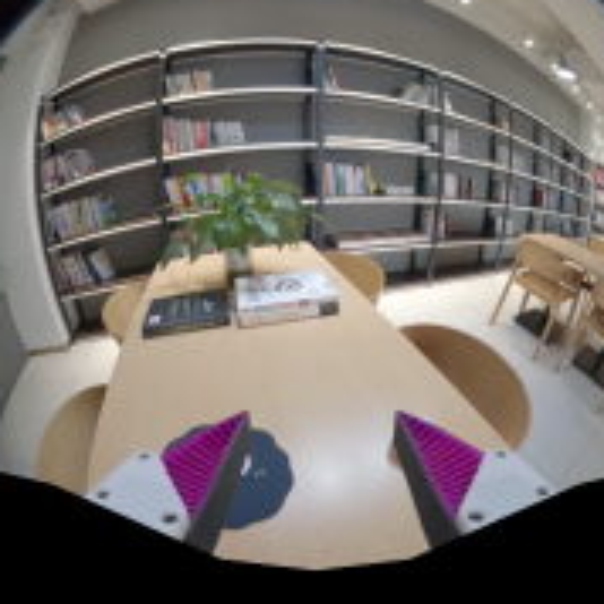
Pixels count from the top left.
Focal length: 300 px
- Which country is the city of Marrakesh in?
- Marrakesh is in Morocco.
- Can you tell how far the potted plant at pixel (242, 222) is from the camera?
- The range from the camera to the potted plant at pixel (242, 222) is 0.80 m.
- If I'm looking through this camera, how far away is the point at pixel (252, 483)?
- The distance from the camera to the point at pixel (252, 483) comes out to 0.36 m.
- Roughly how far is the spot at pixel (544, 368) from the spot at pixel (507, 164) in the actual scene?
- The spot at pixel (544, 368) and the spot at pixel (507, 164) sit about 2.25 m from each other.
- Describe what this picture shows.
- A gripper with two purple-ridged fingers is held over a light wooden table with books, a leafy plant and a dark scalloped mat, in a room lined with bookshelves.
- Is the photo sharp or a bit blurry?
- It is a bit blurry, with fine details such as text hard to read.
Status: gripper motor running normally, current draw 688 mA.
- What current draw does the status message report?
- The reported current draw is 688 mA.
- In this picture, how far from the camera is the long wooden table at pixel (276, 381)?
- Seen from the camera, the long wooden table at pixel (276, 381) lies at a depth of 0.57 m.
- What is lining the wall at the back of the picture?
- Shelves with books
